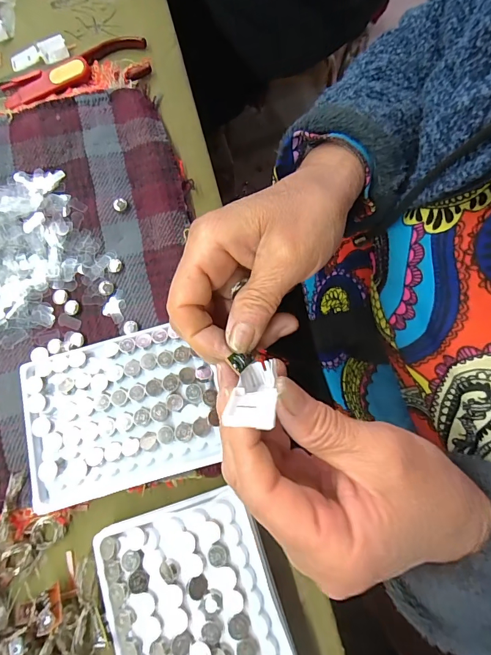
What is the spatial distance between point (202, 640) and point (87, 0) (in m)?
0.550

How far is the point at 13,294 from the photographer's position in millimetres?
258

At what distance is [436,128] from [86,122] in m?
0.267

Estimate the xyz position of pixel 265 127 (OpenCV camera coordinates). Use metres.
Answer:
(0.057, -0.663, 1.153)

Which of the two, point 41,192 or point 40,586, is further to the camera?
point 41,192

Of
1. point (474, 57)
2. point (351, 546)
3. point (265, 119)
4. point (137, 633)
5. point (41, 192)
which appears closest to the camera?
point (351, 546)

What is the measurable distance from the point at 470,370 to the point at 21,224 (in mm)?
321

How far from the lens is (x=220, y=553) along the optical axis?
22.6 centimetres

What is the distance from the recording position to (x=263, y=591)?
232mm

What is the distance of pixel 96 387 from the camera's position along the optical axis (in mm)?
243

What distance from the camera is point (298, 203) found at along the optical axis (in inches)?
7.20

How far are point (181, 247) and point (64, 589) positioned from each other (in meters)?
0.236

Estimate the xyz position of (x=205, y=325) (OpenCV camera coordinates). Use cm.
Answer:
(-2.2, -0.3, 19.0)

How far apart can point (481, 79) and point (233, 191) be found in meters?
0.955

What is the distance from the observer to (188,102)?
32.1 centimetres

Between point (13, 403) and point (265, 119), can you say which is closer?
point (13, 403)

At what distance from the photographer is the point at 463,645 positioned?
0.194 meters

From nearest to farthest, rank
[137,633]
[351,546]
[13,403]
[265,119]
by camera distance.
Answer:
[351,546]
[137,633]
[13,403]
[265,119]

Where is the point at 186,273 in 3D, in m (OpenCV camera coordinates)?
(-0.031, -0.029, 0.180)

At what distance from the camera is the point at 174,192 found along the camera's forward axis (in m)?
0.285

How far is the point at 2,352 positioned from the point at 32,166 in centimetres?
15.6

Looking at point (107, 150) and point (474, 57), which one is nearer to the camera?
point (474, 57)

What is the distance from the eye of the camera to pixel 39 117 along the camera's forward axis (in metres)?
0.288
